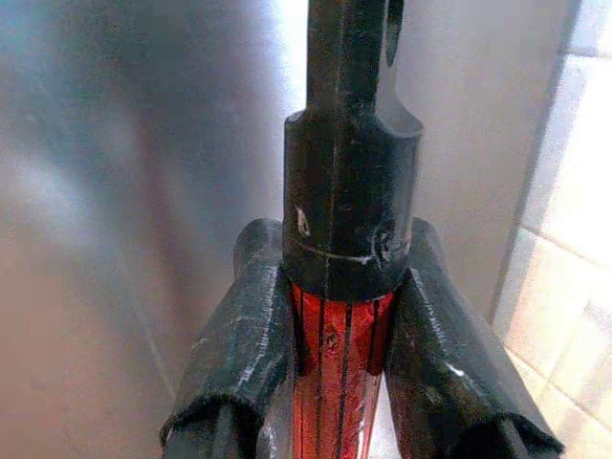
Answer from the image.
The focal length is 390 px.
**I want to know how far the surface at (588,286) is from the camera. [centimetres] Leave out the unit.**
51.5

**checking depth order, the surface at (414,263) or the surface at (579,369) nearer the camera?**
surface at (414,263)

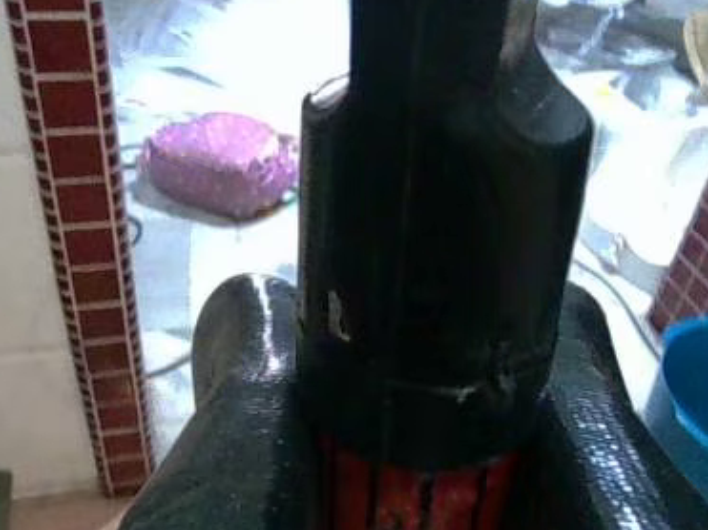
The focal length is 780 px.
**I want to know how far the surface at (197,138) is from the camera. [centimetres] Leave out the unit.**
145.1

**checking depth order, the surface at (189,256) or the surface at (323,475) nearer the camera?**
surface at (323,475)

